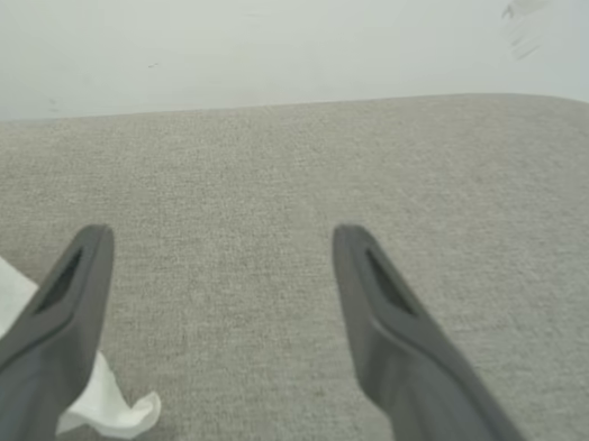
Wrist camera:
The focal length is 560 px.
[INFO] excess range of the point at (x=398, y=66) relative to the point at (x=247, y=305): 35.2 cm
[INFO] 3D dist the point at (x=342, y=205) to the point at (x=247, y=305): 8.7 cm
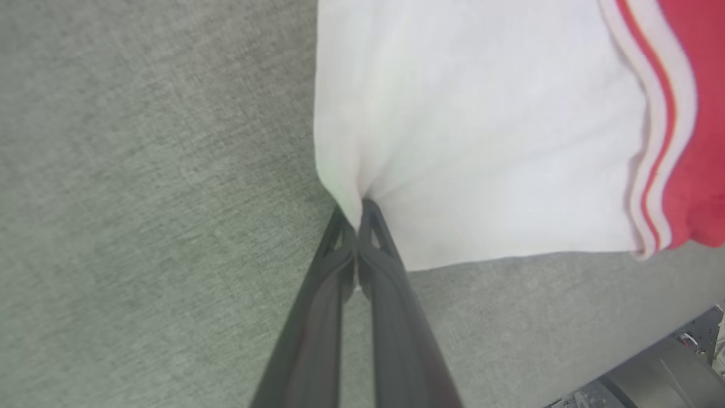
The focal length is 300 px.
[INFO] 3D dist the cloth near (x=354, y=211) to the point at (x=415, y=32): 5.7 cm
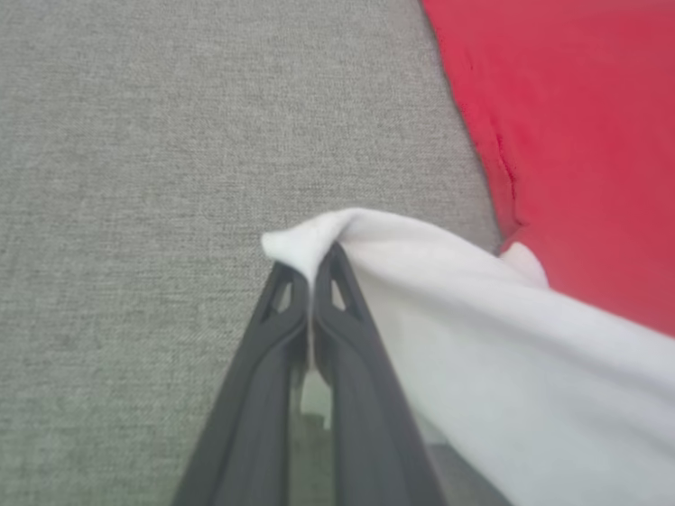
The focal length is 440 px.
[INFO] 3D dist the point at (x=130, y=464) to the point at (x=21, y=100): 14.2 cm
